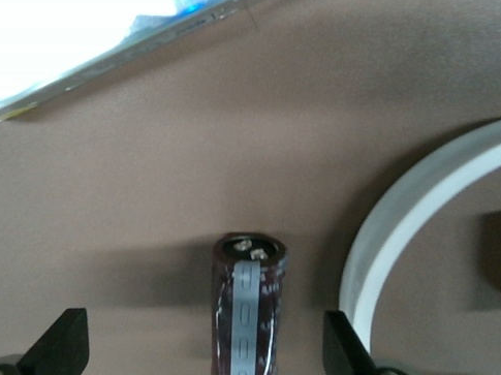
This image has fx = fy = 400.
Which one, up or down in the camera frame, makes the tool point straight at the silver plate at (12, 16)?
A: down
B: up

B

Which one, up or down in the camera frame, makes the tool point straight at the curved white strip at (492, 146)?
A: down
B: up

B

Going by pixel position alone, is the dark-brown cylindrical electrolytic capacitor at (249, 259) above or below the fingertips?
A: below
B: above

B

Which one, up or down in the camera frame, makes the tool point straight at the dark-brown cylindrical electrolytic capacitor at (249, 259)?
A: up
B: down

A

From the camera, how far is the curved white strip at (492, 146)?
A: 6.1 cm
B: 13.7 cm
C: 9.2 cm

B

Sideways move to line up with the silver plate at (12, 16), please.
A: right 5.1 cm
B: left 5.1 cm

B

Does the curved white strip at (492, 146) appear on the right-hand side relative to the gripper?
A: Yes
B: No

A

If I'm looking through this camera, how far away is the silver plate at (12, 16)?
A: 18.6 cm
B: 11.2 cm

B

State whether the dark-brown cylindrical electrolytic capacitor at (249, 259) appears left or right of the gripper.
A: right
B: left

A

